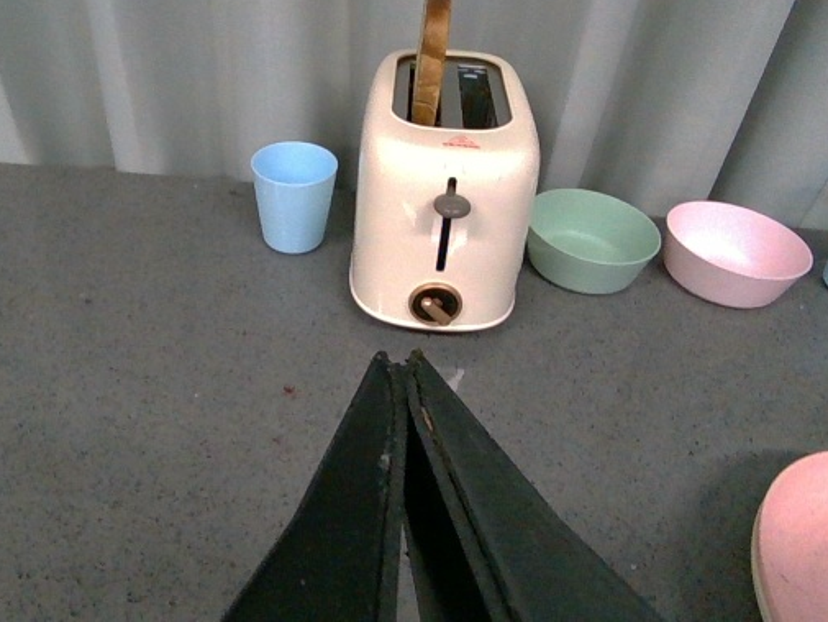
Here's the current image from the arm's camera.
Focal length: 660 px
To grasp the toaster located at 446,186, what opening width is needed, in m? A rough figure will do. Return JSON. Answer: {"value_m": 0.12}
